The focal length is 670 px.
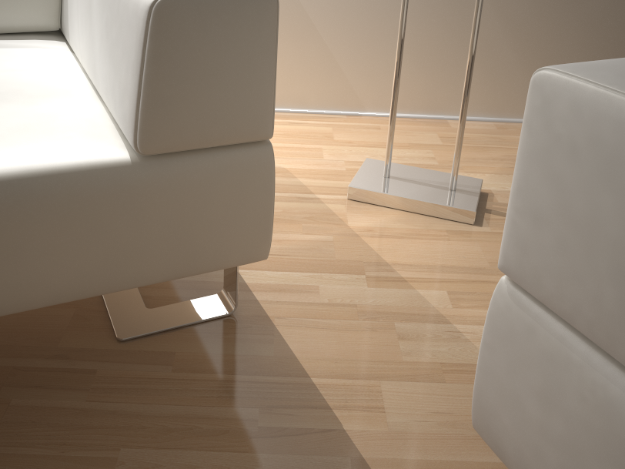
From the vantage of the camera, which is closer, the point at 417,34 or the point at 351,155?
the point at 351,155

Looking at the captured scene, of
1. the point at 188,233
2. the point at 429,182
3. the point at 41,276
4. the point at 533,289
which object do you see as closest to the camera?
the point at 533,289

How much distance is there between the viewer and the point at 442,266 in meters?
1.36

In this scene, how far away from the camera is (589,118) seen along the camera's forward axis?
0.51 meters

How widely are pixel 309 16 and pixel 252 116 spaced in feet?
3.89

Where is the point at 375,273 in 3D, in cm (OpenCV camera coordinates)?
(12, 7, 132)

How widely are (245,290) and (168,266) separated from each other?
354mm

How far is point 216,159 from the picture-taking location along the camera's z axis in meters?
0.87

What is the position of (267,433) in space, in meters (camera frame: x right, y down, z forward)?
(-0.06, 0.26, 0.97)

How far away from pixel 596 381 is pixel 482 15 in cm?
160

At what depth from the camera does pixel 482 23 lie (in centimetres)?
196

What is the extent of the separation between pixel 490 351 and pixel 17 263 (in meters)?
0.54

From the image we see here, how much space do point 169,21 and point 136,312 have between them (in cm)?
58

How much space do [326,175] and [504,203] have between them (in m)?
0.43

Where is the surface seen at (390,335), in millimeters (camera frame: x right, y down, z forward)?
(128, 162, 1170)

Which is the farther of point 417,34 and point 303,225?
point 417,34

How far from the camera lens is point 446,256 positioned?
1.40m

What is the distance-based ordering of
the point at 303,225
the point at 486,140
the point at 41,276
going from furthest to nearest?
the point at 486,140 > the point at 303,225 > the point at 41,276

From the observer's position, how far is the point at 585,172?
1.71 feet

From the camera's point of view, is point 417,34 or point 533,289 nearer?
point 533,289

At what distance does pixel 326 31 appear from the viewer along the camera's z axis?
1.95 m

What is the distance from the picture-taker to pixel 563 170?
1.77 feet

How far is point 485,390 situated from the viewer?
2.29 feet
